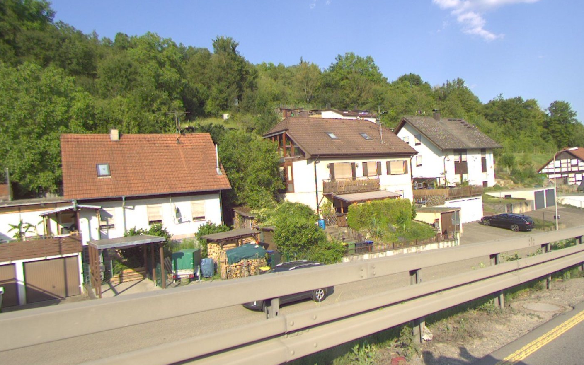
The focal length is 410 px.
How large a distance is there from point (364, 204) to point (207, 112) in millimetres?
52107

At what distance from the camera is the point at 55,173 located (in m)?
32.4

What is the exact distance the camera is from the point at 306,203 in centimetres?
3424

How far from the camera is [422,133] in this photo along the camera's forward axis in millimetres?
55688

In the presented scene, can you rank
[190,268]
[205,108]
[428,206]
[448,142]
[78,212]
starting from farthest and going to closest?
[205,108], [448,142], [428,206], [78,212], [190,268]

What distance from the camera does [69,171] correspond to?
26227 mm

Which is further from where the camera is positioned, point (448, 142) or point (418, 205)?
point (448, 142)

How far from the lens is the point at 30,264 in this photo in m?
22.4

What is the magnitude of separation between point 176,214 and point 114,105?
48.8 feet

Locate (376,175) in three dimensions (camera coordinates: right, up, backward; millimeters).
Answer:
(7583, 560, -36987)

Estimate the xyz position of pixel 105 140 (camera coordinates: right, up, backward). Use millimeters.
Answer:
(-13313, 2911, -29327)

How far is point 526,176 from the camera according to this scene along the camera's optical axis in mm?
72262

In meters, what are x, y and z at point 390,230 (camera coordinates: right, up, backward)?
(7.55, -3.59, -31.62)

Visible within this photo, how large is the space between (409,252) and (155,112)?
32.0 m

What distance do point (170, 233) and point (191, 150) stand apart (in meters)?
6.61

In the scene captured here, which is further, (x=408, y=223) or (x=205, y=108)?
(x=205, y=108)

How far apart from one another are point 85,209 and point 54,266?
13.6 feet

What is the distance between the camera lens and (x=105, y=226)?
28118 mm

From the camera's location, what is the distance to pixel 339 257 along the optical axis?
25316mm

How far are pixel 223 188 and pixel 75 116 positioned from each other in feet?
49.0

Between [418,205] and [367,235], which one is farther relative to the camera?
[418,205]

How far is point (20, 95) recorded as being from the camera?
32292mm

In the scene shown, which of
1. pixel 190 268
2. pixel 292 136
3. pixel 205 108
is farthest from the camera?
pixel 205 108
